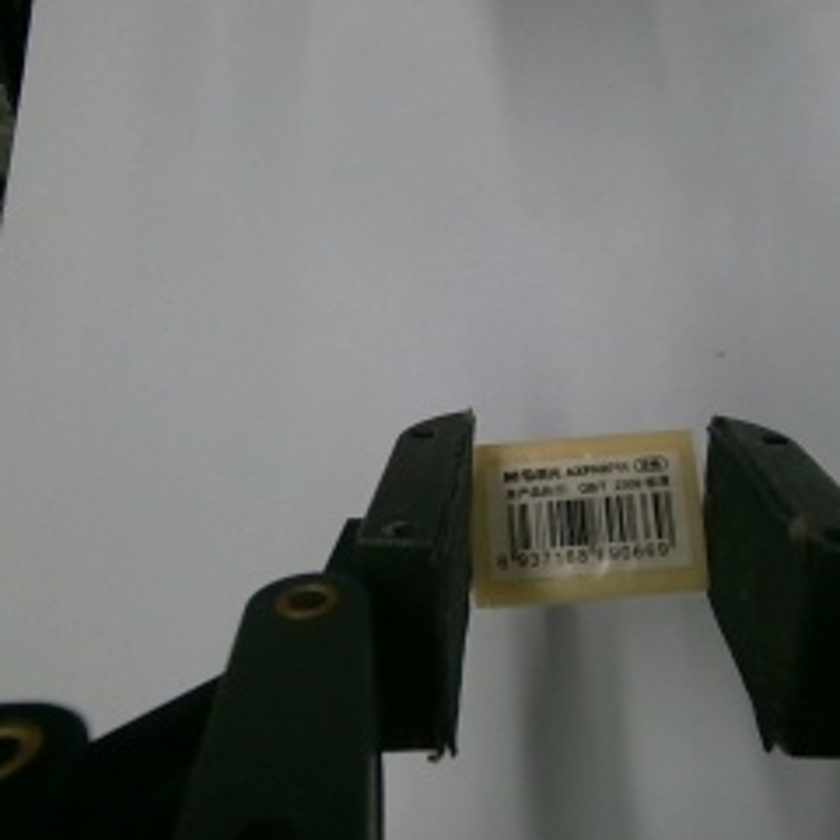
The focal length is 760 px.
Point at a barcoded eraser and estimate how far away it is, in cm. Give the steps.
Location: (589, 526)
Endpoints: (578, 438), (591, 595)
Span in pixels = √((591 − 578)² + (595 − 438)²) = 158 px
Real span ≈ 1.9 cm
Depth = focal length × real span / span in pixels = 760 × 1.9 / 158 = 9.1 cm
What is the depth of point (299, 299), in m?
0.167
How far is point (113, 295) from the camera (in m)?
0.171
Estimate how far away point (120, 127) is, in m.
0.185
